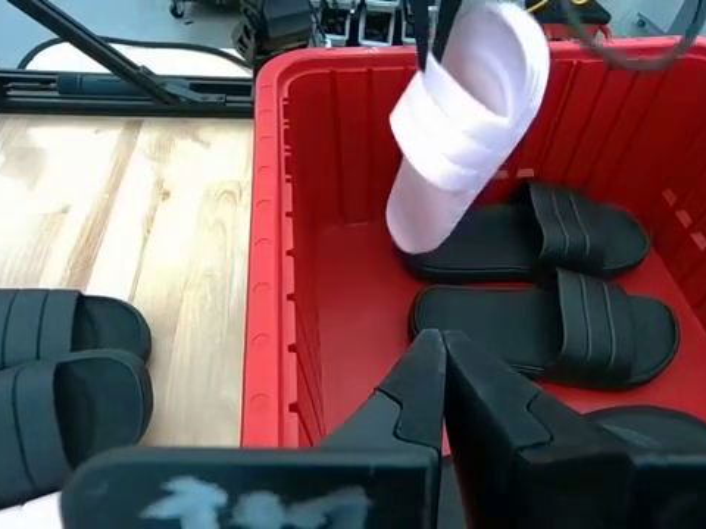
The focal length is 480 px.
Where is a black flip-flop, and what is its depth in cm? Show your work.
Position in the image: (16, 423)
Opposite edges: (15, 368), (47, 492)
Apparent size = √((47 − 15)² + (492 − 368)²) = 128 px
True size ≈ 9.0 cm
Distance = focal length × true size / apparent size = 480 × 9.0 / 128 = 33.8 cm
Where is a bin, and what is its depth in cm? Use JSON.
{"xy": [690, 144], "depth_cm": 48.8}
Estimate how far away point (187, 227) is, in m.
0.53
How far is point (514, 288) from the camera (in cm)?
50.1
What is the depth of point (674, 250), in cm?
52.1
